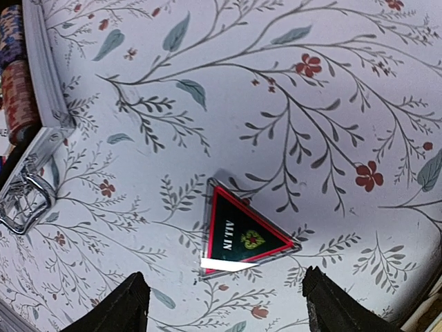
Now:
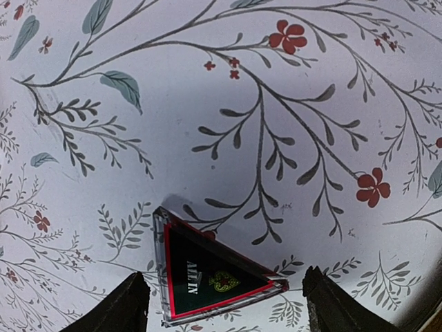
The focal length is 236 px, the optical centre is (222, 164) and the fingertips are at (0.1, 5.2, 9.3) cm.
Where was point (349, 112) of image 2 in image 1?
[350, 119]
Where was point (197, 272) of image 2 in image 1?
[233, 230]
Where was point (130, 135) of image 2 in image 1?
[195, 125]
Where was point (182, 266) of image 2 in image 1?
[222, 225]
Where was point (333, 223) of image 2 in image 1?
[337, 200]
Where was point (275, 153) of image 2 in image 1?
[296, 144]
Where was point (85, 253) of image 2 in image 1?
[142, 215]
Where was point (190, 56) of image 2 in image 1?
[242, 75]
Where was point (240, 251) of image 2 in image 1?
[267, 216]
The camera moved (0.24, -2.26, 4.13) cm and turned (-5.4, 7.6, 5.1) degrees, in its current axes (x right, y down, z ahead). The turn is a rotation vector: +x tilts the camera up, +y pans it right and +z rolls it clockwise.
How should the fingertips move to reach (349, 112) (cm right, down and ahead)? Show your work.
Same point in image 1: (350, 119)
Lens distortion: too large to triangulate
Depth ≈ 8.8 cm
Right of the camera ≈ 5.3 cm
Down from the camera ≈ -2.2 cm
From the fingertips = (right, down, depth) - fingertips = (5.3, -2.2, 8.8) - (0.1, 5.2, 9.3) = (5.2, -7.4, -0.5) cm
Between the fingers? no
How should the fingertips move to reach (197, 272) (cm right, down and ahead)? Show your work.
Same point in image 1: (233, 230)
Lens distortion: too large to triangulate
Depth ≈ 10.0 cm
Right of the camera ≈ -1.1 cm
Down from the camera ≈ 4.9 cm
From the fingertips = (right, down, depth) - fingertips = (-1.1, 4.9, 10.0) - (0.1, 5.2, 9.3) = (-1.2, -0.3, 0.7) cm
Between the fingers? maybe
